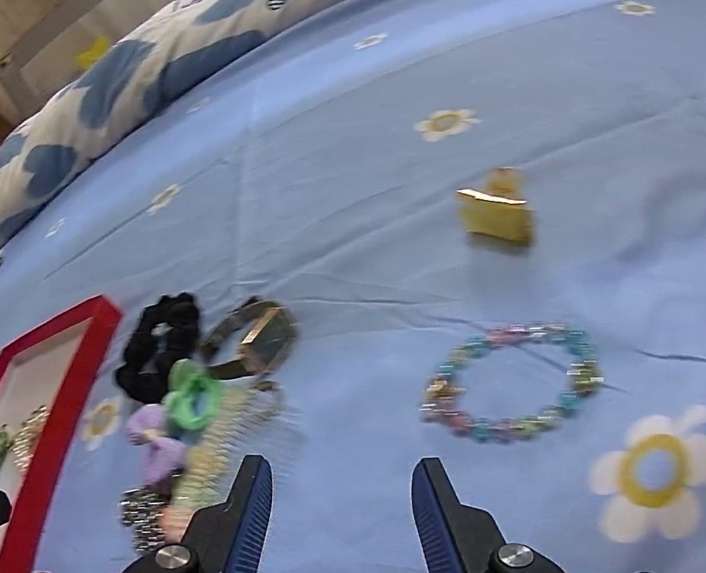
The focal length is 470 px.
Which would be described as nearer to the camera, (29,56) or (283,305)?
(283,305)

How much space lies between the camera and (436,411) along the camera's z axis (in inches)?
7.33

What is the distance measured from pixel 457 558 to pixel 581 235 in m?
0.191

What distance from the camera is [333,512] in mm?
171

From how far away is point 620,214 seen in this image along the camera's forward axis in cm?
21.5

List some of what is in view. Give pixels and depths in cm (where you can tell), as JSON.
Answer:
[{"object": "pastel bead bracelet", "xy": [514, 381]}, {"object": "metal bangle", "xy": [261, 340]}, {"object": "black scrunchie", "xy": [158, 345], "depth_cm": 29.7}, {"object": "gold clip", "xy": [498, 216], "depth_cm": 23.3}, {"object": "red-rimmed white tray", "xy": [74, 389], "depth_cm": 30.3}]

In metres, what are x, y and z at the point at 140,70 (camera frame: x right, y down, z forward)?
(-0.412, -0.446, 0.791)

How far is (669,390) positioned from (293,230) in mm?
261

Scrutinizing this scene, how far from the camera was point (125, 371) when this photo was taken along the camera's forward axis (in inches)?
10.28

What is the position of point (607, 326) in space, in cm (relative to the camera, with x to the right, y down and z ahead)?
(10.8, 1.4, 17.6)

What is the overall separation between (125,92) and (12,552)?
0.855 metres

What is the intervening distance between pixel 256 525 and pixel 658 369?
0.153 meters

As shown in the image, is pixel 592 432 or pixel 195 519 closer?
pixel 195 519

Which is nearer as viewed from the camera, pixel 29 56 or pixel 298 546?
pixel 298 546

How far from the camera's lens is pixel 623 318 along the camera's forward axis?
0.175 metres

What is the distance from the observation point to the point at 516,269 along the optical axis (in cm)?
22.2

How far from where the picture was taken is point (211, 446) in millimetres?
214

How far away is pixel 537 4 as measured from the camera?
47.6 centimetres
